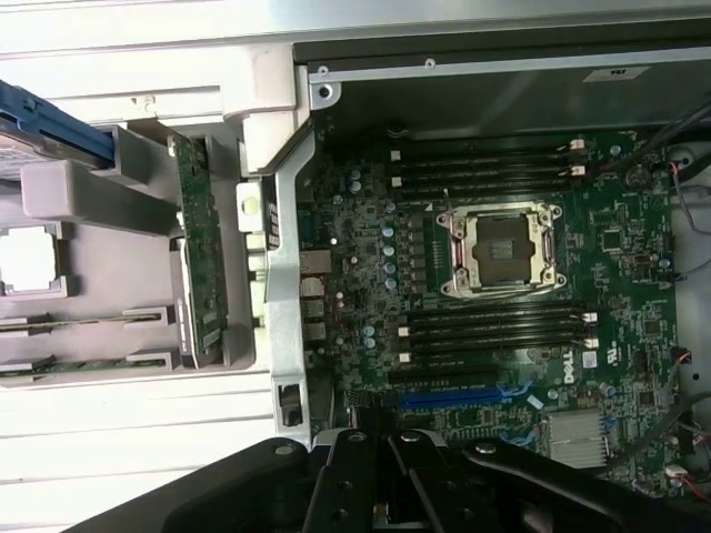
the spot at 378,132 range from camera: 0.321 m.
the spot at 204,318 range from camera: 0.306 m.
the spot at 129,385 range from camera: 0.374 m.
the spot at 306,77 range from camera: 0.203 m.
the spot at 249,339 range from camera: 0.366 m.
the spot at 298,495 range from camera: 0.099 m.
